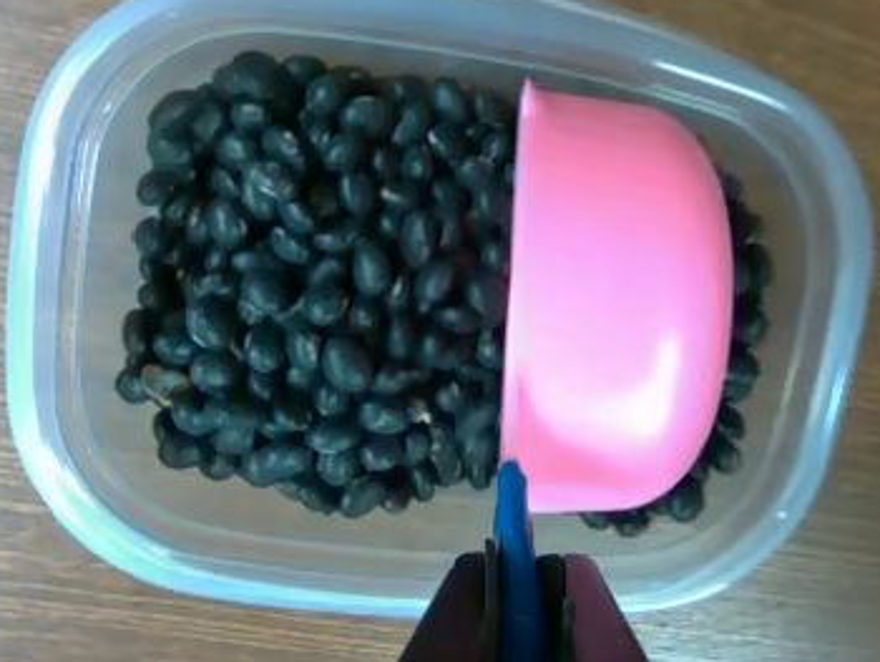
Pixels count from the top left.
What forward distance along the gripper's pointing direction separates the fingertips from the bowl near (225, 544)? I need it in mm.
51 mm.
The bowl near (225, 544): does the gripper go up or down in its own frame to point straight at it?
Down.
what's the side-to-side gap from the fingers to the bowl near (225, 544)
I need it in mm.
Left: 59 mm.
